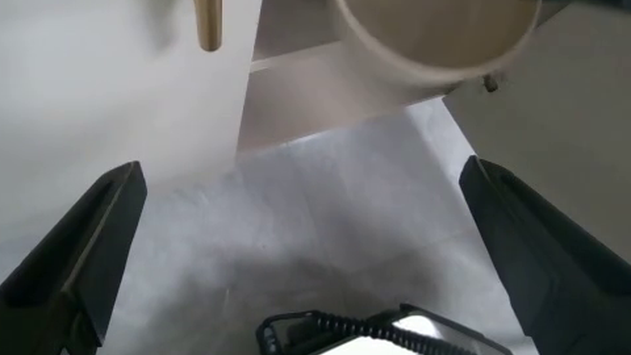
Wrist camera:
How far is the spot at [158, 225] away from the spot at [141, 251]? In mm, please. Reply in plain English.
Answer:
Around 51mm, point to point.
What's nearer the camera in this picture, the spot at [141, 251] or the spot at [118, 11]? Reply in plain English.
Answer:
I'd say the spot at [118, 11].
Can you measure the spot at [118, 11] to the spot at [67, 13]? In mm, please. Reply in plain English.
Answer:
They're about 25mm apart.
Determine the distance from the spot at [287, 122] to the spot at [435, 330]. In mm, please. Reply in plain English.
Answer:
~370mm
Quick one: the spot at [158, 225] nearer the lens than the spot at [435, 330]?
Answer:
no
What's the distance from my viewpoint to the spot at [67, 13]? In mm, please. Reply in plain English.
Answer:
Around 198mm.
From this vantage point, how far off is the spot at [381, 21]? In mm, please. Reply in plain English.
Answer:
362mm, roughly.
What's the range from the camera to the spot at [287, 122]? In mm, please. Reply in plain English.
Answer:
I'd say 689mm.
